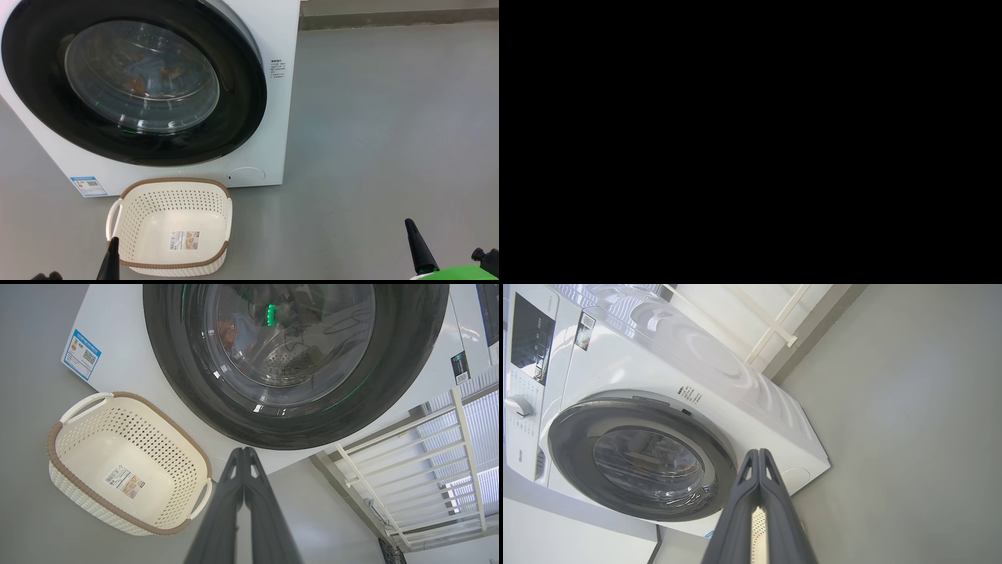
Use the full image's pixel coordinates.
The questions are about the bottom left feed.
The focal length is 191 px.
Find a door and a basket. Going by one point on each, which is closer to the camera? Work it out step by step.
Door: at (183, 381), depth ≈ 36.9 cm
Basket: at (155, 439), depth ≈ 48.1 cm
Comparison: 36.9 < 48.1
Closer to the camera: door
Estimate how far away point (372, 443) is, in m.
1.312
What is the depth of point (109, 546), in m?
0.355
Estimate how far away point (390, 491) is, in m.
1.500
